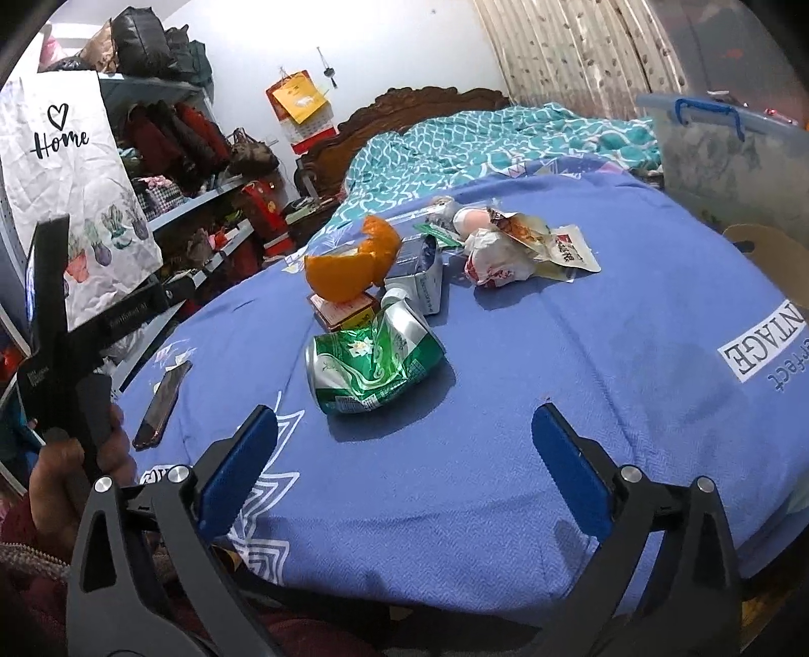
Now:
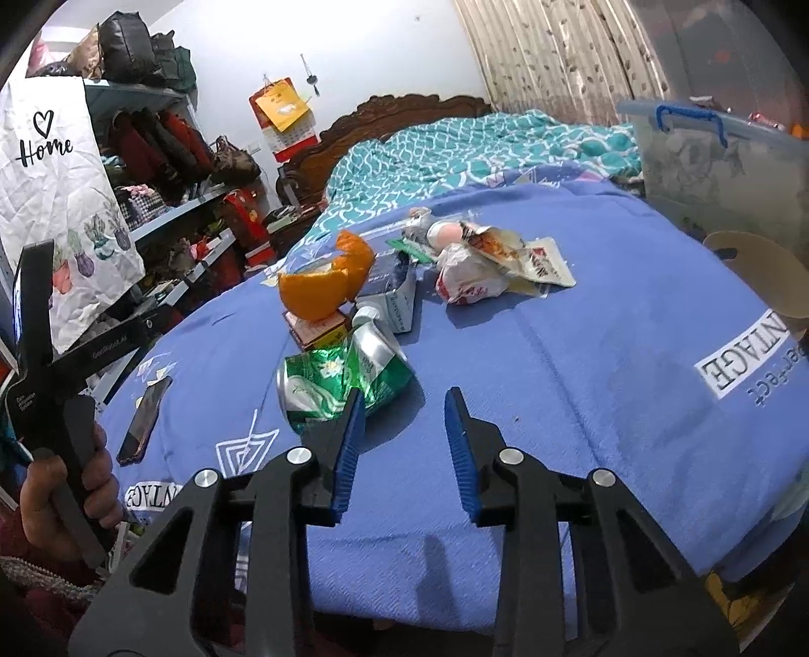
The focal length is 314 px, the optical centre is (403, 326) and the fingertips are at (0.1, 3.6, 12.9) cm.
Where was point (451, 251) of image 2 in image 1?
[479, 236]
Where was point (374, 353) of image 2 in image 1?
[407, 330]
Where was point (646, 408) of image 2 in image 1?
[672, 390]
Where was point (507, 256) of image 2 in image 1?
[535, 241]
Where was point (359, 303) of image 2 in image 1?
[388, 284]
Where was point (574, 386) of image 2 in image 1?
[603, 367]
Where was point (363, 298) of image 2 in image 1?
[392, 279]
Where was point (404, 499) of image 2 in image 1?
[435, 477]
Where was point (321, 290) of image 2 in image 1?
[349, 272]
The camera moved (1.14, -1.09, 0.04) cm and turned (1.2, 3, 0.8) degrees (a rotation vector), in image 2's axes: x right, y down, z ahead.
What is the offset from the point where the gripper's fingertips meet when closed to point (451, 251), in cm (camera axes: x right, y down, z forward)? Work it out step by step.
In image 1: (479, 236)
Lens distortion: small
Corrected for the turn = (479, 236) rotated by (-1.2, -3, -0.8) degrees = (460, 243)
Shift in x = 460 - 451 = 9 px, too small to triangulate
Depth ≈ 32.7 cm
Right of the camera ≈ 5.1 cm
Down from the camera ≈ -8.0 cm
Offset = (right, down, depth) - fingertips = (5.1, -8.0, 32.7) - (0.1, 3.6, 12.9) = (5.0, -11.6, 19.8) cm
Between the fingers? no
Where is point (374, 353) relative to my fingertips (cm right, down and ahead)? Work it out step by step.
In image 1: (407, 330)
Lens distortion: small
Corrected for the turn = (407, 330) rotated by (-1.2, -3, -0.8) degrees = (391, 337)
Shift in x = 391 - 374 = 17 px
Pixels from centre = 391 - 403 = -12 px
Depth = (focal length × move right - pixels from centre × move ahead) / shift = (314 × 1.14 - (-12) × 0.04) / 17 = (357.96 - (-0.48)) / 17 = 358.44 / 17 = 21.1 cm
Right of the camera = (x - centre x) × depth / focal length = (374 - 403) × 21.1 / 314 = -1.9 cm
Down from the camera = (y - centre y) × depth / focal length = (353 - 326) × 21.1 / 314 = 1.8 cm
Offset = (right, down, depth) - fingertips = (-1.9, 1.8, 21.1) - (0.1, 3.6, 12.9) = (-2.0, -1.8, 8.2) cm
Between the fingers? no
